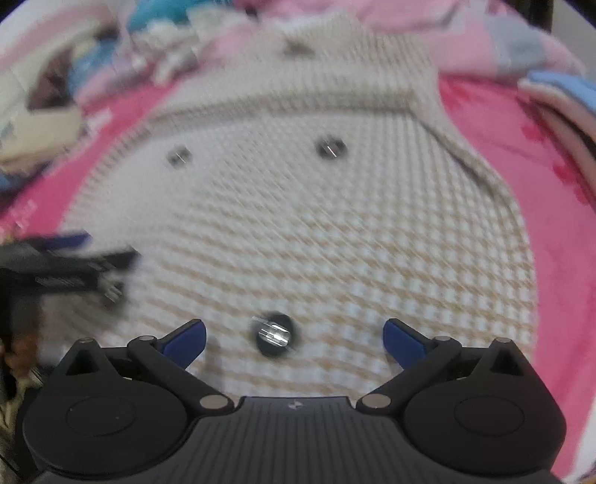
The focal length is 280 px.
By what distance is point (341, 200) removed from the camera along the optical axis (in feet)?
0.688

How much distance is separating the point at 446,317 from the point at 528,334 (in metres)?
0.062

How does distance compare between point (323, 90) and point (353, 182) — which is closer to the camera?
point (353, 182)

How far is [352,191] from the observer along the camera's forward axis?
212 mm

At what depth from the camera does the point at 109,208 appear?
26.6cm

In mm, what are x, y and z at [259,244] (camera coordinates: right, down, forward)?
(-27, -10, 199)

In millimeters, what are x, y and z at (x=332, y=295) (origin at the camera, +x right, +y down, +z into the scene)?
(21, 23, 170)

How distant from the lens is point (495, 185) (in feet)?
0.607

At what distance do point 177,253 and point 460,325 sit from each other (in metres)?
0.201

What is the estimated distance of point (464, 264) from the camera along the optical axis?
0.530 feet

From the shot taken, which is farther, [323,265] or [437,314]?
[323,265]

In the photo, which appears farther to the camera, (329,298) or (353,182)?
(353,182)

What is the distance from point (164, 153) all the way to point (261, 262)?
22.5cm

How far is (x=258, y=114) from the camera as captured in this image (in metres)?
0.299

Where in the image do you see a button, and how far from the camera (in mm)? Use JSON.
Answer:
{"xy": [274, 334], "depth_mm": 158}

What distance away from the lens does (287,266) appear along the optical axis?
186 mm

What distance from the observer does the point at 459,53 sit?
308mm

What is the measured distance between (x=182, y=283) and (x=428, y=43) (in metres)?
0.497
